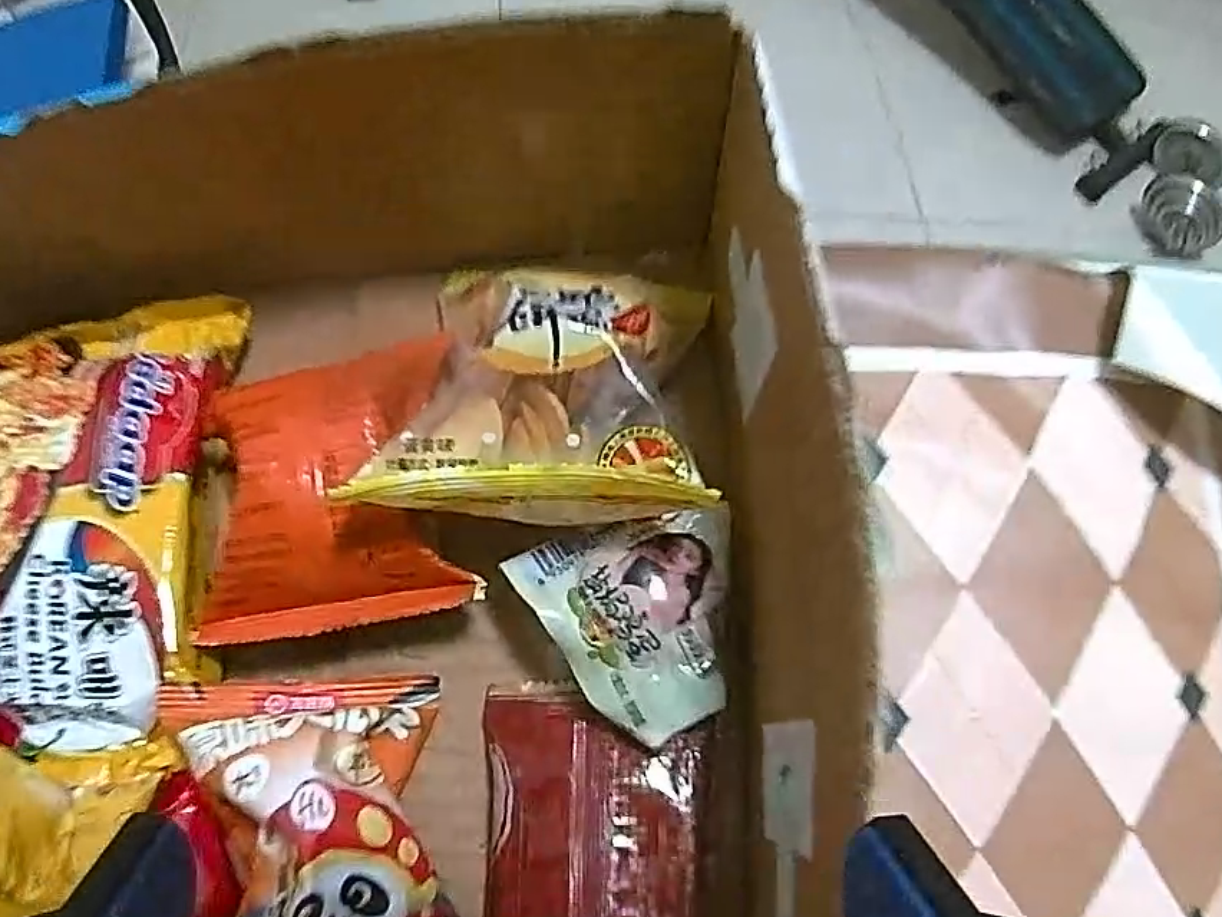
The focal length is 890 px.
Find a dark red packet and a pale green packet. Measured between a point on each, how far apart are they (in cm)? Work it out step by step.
Dark red packet: at (595, 857), depth ≈ 25.6 cm
Pale green packet: at (638, 613), depth ≈ 26.0 cm
Offset in the image plane ≈ 7.4 cm
Depth offset = 26.0 − 25.6 = 0.4 cm
Total distance = √(offset in the image plane² + depth offset²) = √(7.4² + 0.4²) = 7.4 cm
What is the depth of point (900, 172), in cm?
106.8
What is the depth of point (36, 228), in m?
0.25
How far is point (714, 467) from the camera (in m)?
0.29
